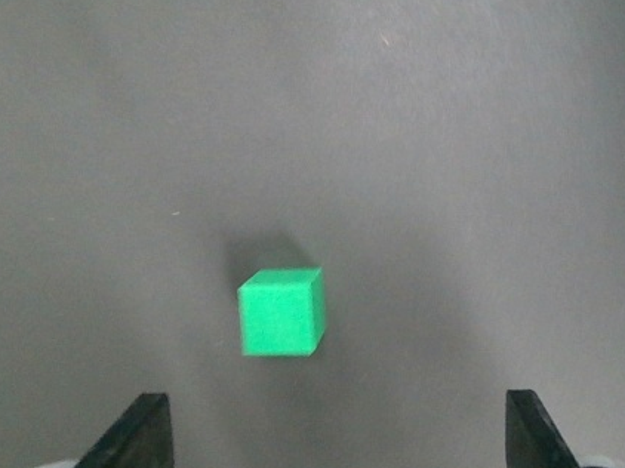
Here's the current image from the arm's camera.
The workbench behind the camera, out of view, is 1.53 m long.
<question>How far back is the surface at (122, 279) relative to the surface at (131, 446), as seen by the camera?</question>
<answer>0.196 m</answer>
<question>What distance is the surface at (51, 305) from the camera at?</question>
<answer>0.339 m</answer>
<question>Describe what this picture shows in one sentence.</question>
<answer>A bright green cube sits on a plain grey surface, with the two dark fingers of a gripper visible at the bottom corners.</answer>
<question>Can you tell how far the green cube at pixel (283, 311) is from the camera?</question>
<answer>0.285 m</answer>
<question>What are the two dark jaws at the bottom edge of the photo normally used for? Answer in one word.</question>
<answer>Gripping</answer>
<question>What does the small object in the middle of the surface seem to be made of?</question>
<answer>Possibly painted wood or foam</answer>
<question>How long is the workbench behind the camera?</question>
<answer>1.53 m</answer>
